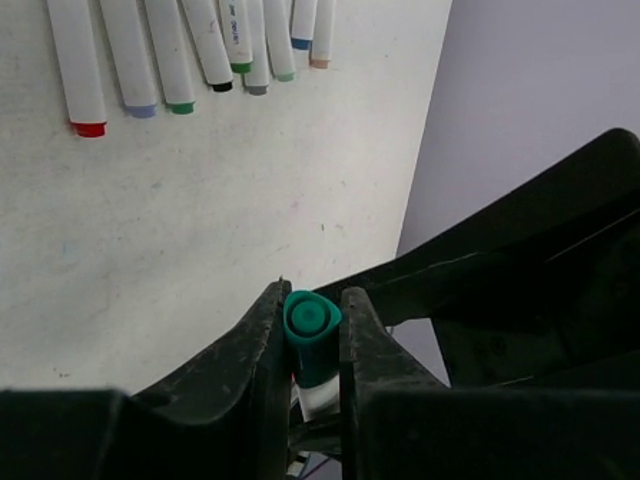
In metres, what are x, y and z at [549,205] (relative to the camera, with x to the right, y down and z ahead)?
(0.069, -0.010, 0.167)

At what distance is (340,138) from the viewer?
467mm

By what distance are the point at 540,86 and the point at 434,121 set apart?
0.14m

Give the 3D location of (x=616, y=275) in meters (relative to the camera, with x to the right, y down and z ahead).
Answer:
(0.090, 0.011, 0.166)

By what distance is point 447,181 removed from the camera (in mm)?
763

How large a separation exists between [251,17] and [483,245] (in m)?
0.18

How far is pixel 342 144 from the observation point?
1.566 ft

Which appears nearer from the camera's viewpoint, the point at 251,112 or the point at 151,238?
the point at 151,238

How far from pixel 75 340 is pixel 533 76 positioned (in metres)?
0.61

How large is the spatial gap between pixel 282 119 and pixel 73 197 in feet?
0.56

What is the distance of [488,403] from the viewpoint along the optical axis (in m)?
0.03

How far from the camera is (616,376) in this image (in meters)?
0.15

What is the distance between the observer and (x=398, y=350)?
9.7cm

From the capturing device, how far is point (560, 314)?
178 mm

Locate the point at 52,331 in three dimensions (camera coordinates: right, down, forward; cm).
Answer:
(-11.5, 3.9, 24.4)

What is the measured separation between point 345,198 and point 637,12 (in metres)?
0.41

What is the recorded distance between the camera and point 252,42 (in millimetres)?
293

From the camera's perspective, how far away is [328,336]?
0.12 m

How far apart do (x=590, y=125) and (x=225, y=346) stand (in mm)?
683

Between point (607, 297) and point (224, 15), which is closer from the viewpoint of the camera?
point (607, 297)

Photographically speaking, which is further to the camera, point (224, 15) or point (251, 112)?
point (251, 112)

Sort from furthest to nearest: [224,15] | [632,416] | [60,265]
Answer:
[224,15]
[60,265]
[632,416]

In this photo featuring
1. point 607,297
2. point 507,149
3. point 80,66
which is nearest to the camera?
point 607,297
